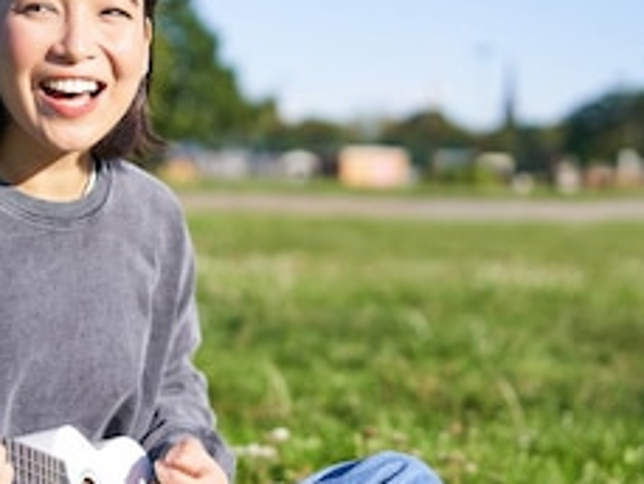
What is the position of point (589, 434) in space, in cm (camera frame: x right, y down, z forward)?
(106, 77, 568)

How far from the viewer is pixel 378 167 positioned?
68128mm

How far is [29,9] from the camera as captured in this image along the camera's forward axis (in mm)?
2574

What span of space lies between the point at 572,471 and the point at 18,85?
125 inches

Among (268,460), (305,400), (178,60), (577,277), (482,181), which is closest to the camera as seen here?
(268,460)

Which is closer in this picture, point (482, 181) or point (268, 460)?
point (268, 460)

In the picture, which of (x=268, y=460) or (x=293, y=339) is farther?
(x=293, y=339)

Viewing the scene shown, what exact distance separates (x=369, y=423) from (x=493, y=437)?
0.53 metres

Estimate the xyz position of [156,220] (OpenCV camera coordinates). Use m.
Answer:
(-0.35, -0.04, 2.89)

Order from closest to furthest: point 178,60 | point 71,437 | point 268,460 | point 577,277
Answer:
point 71,437 < point 268,460 < point 577,277 < point 178,60

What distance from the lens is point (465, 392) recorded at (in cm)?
665

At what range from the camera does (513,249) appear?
18494mm

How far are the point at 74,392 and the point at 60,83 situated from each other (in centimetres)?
59

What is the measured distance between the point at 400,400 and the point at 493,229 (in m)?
17.6

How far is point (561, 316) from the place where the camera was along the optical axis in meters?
9.67

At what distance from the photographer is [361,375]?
7188 millimetres

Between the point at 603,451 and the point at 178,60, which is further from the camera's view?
the point at 178,60

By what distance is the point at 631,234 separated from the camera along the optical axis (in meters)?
22.7

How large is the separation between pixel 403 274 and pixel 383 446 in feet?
23.6

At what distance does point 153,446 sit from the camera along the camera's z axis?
284cm

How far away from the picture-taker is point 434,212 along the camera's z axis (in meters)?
30.9

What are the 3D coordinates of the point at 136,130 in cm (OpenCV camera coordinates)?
(-39, -24, 294)

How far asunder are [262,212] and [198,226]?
6.15 m
